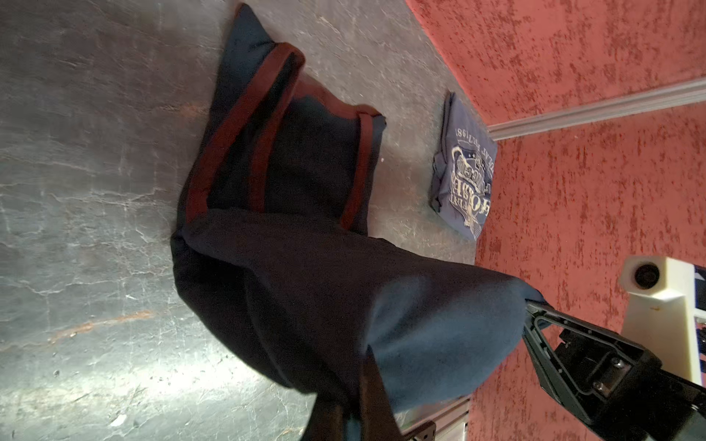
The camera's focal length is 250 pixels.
Query: How far would I have to move to get from pixel [198, 258] to pixel [103, 199] in a straight line, in metres? Round it.
Result: 0.08 m
Query: How far would I have to move to get from pixel [464, 15] to pixel [329, 206] in a straight line, in metres? Round it.
Result: 0.45 m
Query: How far would I have to move to get from pixel [529, 209] to pixel [429, 228] in a straight line, in metres? Round it.
Result: 0.38 m
Query: quick check: pixel [329, 206] or pixel [396, 181] closer to cam?
Result: Pixel [329, 206]
Query: Tell me the distance from the viewpoint to pixel [464, 15]. In metres, please. Round it.
Result: 0.48 m
